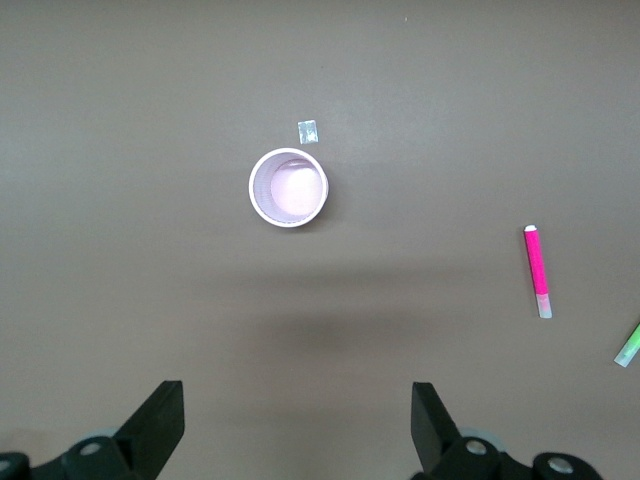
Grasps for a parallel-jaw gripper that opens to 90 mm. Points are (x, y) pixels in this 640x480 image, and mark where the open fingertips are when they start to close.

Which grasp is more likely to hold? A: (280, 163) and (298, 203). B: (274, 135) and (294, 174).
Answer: B

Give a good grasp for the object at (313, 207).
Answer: [[290, 185], [291, 232]]

